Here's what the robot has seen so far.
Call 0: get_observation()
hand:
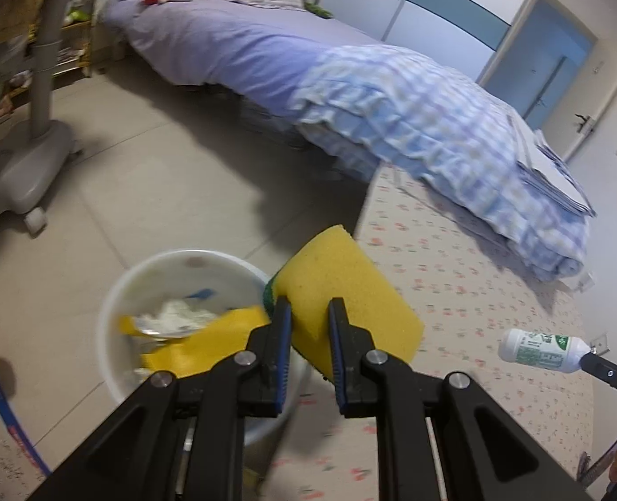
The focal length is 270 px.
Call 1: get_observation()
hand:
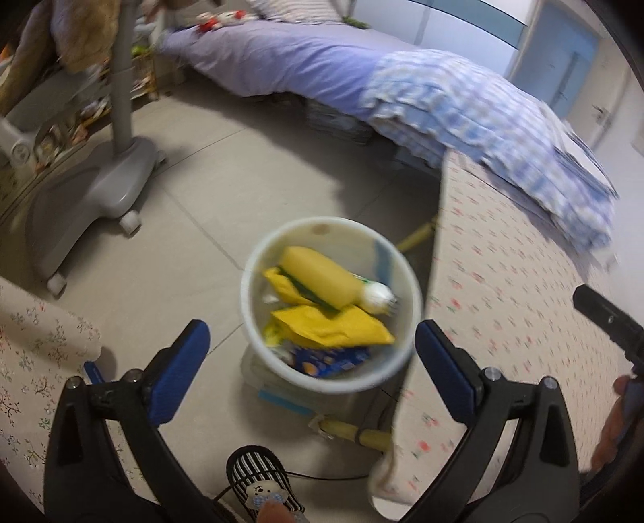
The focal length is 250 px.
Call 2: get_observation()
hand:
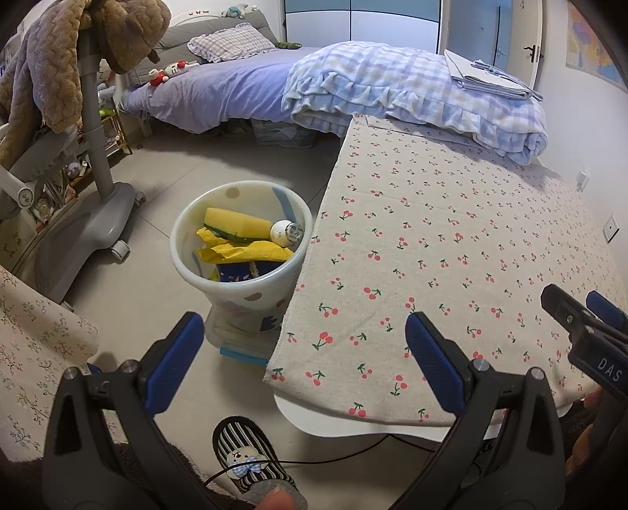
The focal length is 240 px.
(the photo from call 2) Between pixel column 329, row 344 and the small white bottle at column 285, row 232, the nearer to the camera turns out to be pixel column 329, row 344.
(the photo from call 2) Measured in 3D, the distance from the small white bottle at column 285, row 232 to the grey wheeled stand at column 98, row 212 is 79.6 cm.
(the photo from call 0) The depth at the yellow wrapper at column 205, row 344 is 21.7 cm.
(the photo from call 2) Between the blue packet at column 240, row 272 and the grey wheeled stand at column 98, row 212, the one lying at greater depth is the grey wheeled stand.
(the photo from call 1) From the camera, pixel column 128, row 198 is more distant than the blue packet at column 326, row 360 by 28.5 cm.
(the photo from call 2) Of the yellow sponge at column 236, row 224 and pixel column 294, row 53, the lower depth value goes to the yellow sponge at column 236, row 224.
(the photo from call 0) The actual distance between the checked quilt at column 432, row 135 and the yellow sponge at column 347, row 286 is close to 41.0 cm.
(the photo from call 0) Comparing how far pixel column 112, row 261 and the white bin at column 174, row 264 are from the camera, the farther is pixel column 112, row 261.
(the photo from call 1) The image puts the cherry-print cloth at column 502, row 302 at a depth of 25.2 cm.
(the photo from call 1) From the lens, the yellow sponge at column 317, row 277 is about 25.0 cm away.
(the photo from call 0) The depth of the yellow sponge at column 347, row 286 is 14.0 cm.
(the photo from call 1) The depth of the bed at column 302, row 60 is 58.7 cm.
